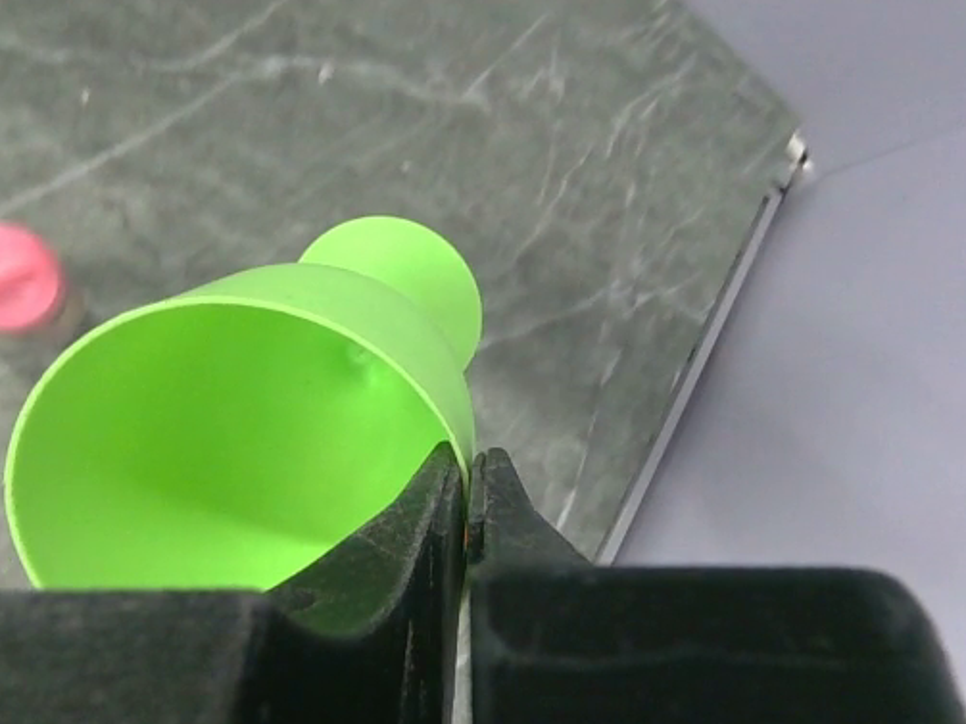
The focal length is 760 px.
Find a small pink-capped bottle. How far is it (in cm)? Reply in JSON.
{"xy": [2, 281], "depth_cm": 29.2}
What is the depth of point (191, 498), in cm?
17.1
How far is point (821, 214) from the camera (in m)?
0.649
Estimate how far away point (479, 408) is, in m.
0.519
